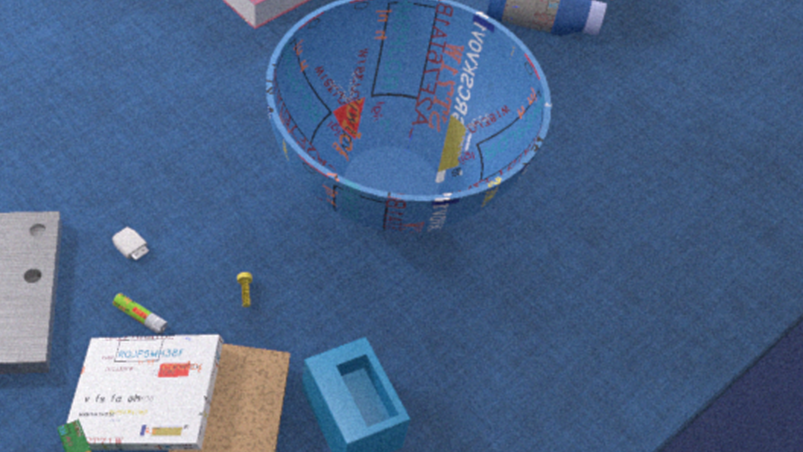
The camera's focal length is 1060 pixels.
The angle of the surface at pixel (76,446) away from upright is 90°.
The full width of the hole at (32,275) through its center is 1.3 centimeters.
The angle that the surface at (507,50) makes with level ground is 83°.
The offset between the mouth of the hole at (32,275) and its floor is 1.1 centimeters.
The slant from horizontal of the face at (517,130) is 67°.
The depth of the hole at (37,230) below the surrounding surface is 0.4 centimeters.
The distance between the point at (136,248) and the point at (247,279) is 9.0 centimeters.
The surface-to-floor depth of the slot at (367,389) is 2.0 centimeters.
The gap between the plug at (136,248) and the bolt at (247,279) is 7.2 centimeters.
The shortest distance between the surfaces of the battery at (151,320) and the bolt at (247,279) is 5.7 centimeters.
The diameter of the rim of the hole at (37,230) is 1.2 centimeters.
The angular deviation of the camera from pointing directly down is 37°.
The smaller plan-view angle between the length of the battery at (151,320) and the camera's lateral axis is 31°.
